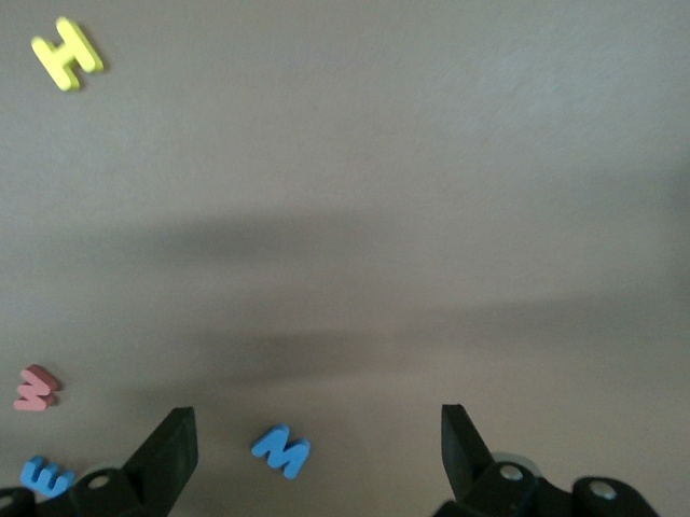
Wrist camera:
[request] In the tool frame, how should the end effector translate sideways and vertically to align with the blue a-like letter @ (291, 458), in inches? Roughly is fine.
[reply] 1in to the left, then 4in down
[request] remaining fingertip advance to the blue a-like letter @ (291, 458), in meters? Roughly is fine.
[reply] 0.13m
